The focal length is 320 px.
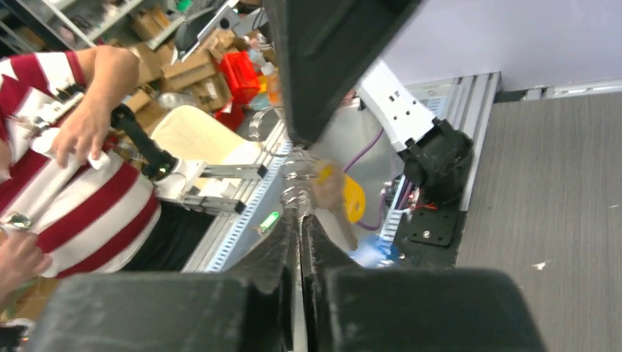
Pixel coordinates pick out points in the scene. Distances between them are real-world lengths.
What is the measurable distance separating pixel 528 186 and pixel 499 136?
116mm

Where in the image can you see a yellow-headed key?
(353, 196)

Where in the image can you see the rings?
(295,182)

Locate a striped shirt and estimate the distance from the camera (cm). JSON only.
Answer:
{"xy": [73, 183], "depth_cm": 78.8}

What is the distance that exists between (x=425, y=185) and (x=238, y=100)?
2882mm

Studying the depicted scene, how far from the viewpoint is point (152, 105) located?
10.086 feet

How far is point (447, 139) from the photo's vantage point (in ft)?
1.42

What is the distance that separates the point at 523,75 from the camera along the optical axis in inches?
24.77

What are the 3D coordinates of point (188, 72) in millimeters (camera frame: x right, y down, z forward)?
(-1080, -984, 2883)

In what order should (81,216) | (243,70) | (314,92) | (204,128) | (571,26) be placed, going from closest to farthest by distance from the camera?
(314,92), (571,26), (81,216), (204,128), (243,70)

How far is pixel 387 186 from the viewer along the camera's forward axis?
1.980ft

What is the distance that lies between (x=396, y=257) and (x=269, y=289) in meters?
0.49

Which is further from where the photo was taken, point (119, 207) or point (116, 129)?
point (116, 129)

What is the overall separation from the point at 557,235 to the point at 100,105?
0.97 meters

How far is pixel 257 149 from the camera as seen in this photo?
3.112 ft

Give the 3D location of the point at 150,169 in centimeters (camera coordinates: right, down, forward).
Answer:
(-47.3, -3.3, 95.6)

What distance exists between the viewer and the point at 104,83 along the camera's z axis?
0.81 m

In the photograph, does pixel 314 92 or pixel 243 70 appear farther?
pixel 243 70

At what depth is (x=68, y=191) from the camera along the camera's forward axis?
0.78 m

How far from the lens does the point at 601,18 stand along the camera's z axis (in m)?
0.50
